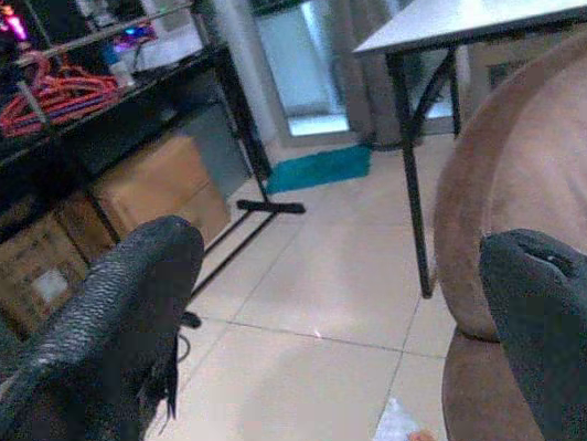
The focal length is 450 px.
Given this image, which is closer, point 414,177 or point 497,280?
point 497,280

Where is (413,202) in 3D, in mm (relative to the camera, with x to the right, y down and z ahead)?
(282, -42, 1057)

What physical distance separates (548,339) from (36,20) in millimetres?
1427

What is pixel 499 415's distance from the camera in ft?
1.75

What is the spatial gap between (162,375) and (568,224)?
62.4 centimetres

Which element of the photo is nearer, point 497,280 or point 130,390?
point 130,390

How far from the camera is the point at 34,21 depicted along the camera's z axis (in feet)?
3.88

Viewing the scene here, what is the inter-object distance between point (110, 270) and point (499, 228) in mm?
557

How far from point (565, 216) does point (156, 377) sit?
24.45 inches

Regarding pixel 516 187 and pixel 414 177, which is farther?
pixel 414 177

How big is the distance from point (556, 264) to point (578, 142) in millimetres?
601

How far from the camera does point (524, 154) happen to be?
1.854 ft

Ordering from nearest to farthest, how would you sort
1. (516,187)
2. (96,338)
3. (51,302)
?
(96,338), (516,187), (51,302)

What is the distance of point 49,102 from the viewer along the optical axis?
3.865 ft

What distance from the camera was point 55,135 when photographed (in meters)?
1.21

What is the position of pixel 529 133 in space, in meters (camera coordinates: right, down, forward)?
(0.304, -0.113, 0.573)

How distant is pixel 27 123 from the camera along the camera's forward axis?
1.20 meters

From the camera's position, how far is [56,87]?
1.16 m

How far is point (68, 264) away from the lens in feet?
5.13

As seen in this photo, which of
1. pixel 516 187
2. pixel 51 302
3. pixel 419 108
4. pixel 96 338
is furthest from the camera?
pixel 51 302

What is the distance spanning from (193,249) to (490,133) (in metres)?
0.58

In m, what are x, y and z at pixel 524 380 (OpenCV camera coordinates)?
(0.046, 0.032, 0.089)

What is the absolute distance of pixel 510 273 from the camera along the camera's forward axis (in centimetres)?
8.8
